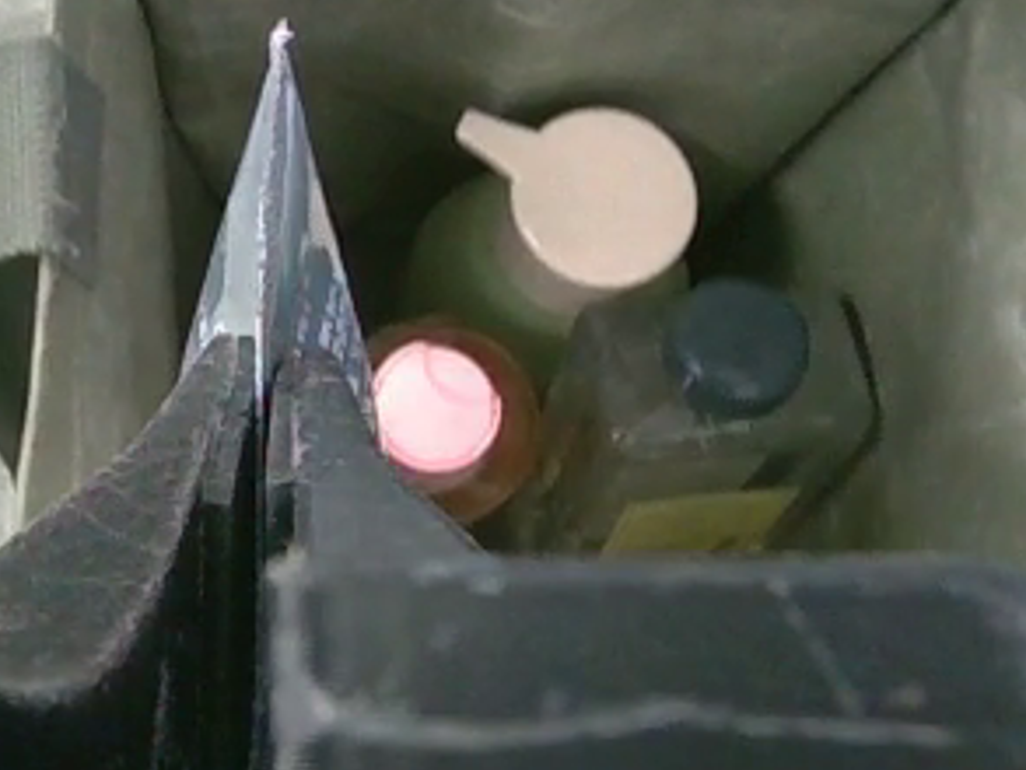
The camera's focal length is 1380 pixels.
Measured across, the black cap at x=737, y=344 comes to 36 mm.
